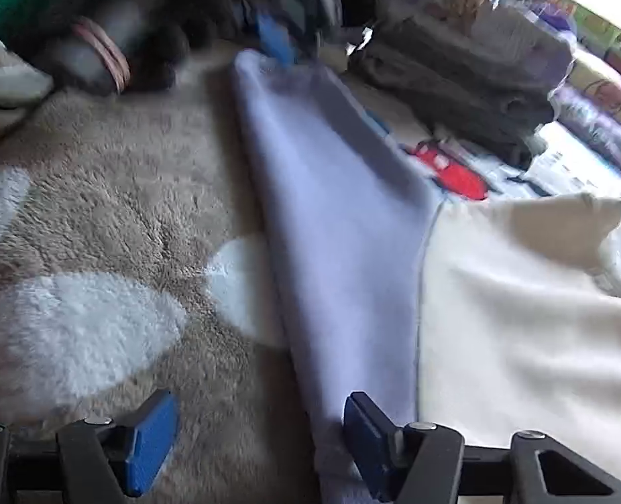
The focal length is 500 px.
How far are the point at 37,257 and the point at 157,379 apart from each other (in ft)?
0.252

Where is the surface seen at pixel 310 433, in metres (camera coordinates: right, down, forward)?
(0.001, 0.064, 0.171)

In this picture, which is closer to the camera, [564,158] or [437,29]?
[437,29]

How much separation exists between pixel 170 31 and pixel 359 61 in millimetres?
398

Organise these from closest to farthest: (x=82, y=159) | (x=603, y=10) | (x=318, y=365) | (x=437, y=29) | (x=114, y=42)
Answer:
(x=318, y=365), (x=114, y=42), (x=82, y=159), (x=437, y=29), (x=603, y=10)

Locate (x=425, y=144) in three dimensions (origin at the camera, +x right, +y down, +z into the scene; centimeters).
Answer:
(11.8, -11.0, 49.7)

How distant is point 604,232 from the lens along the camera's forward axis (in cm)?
37.2

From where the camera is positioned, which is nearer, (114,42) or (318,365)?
(318,365)

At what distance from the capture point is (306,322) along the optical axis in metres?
0.188

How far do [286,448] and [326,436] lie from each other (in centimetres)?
1.9

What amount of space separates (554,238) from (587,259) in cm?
4.2

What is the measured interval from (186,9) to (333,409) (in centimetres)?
19.3

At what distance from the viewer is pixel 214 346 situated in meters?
0.187

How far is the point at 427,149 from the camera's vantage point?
0.483 metres

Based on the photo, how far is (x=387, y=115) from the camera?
528mm

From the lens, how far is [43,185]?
0.221 meters

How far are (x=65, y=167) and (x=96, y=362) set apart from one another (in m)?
0.124

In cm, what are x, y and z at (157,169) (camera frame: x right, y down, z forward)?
(-8.2, -4.5, 26.1)

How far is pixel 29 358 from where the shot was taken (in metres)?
0.153

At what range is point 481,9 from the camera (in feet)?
1.547

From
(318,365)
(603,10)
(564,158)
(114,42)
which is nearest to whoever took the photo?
(318,365)

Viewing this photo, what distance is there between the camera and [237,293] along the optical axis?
0.212 metres

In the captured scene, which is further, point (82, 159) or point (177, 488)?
point (82, 159)
